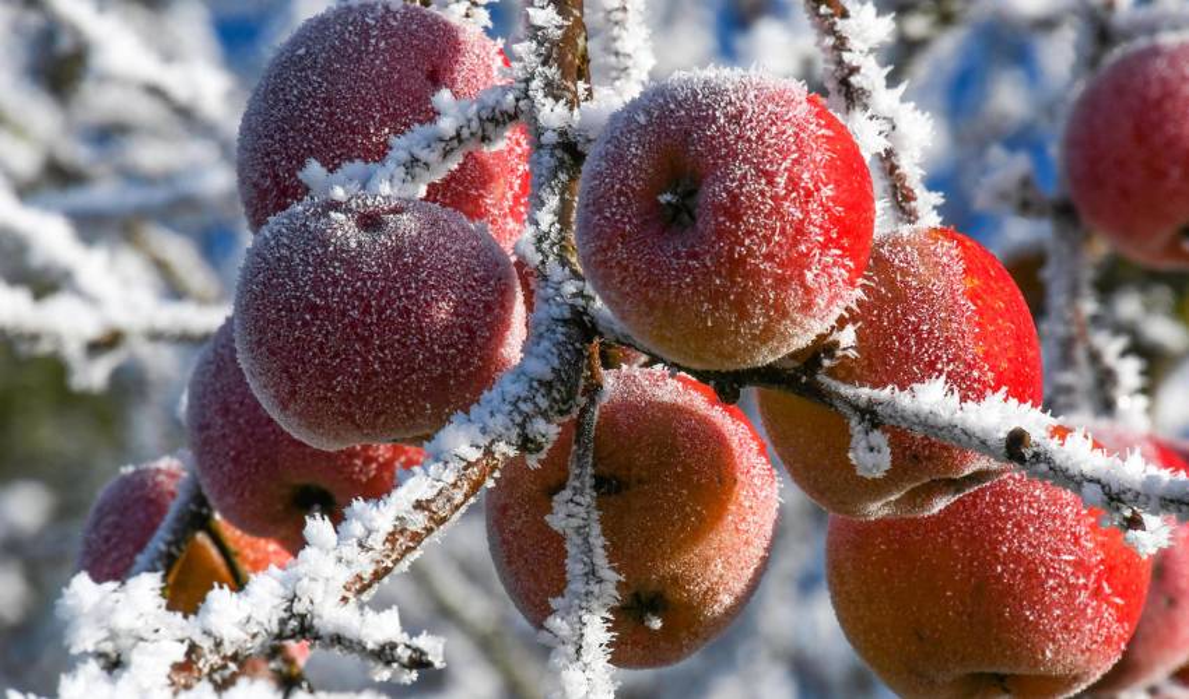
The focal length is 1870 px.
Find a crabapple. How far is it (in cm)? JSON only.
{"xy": [725, 218], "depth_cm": 33.4}
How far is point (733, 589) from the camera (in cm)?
41.2
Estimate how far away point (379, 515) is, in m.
0.314
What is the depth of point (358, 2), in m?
0.415
